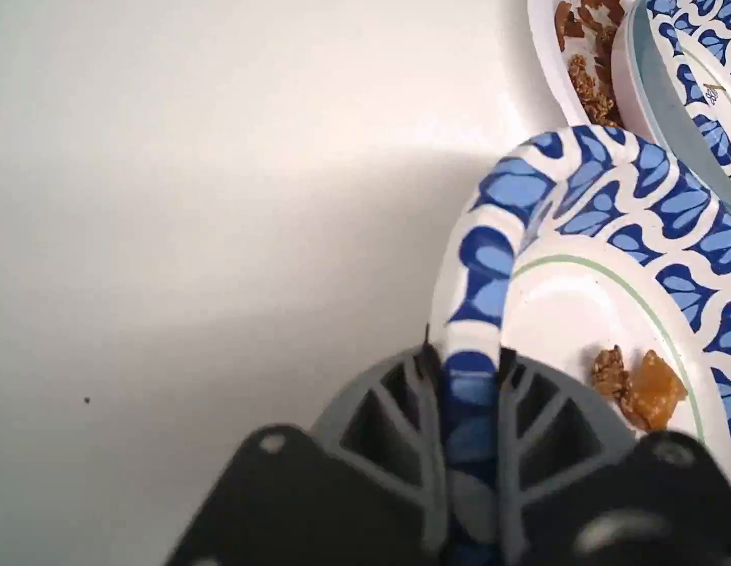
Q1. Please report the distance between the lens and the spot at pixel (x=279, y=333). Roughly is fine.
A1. ~16 cm.

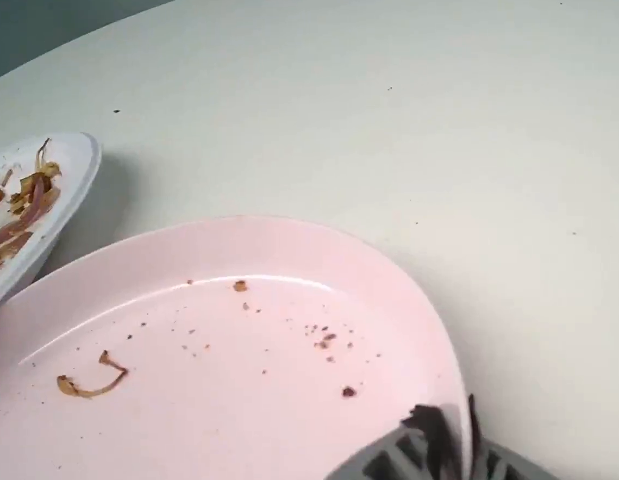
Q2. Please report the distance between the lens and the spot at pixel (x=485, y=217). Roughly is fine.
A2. ~17 cm.

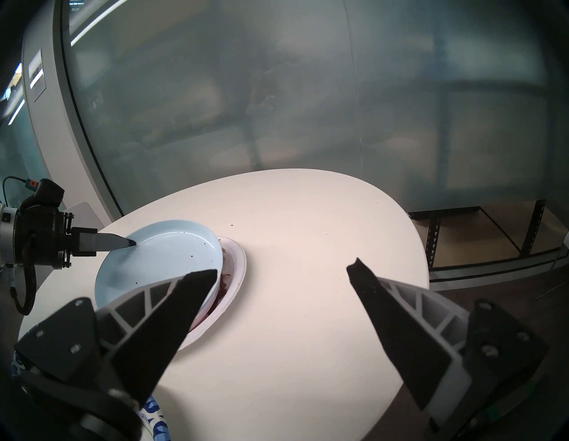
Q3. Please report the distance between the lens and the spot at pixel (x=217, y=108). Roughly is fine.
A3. ~84 cm.

